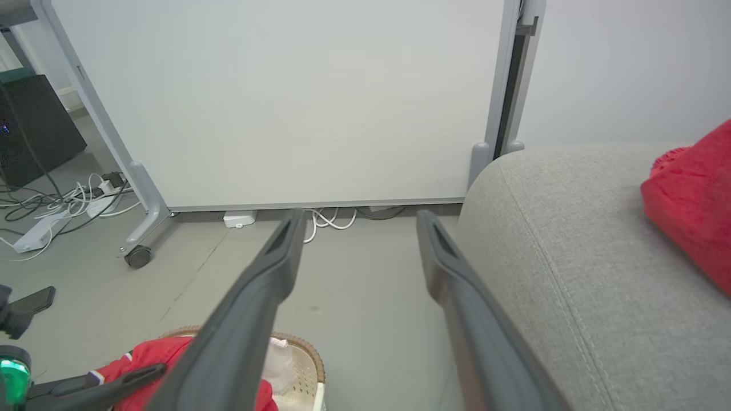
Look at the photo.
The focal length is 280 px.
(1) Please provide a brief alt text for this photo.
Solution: Gripper view of a whiteboard, laundry basket and grey upholstered seat
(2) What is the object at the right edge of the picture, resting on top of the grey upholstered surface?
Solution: It is a piece of red fabric.
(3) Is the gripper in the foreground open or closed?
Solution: The gripper is open.
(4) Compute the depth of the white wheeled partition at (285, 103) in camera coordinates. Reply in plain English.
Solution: The camera is 647 mm from the white wheeled partition at (285, 103).
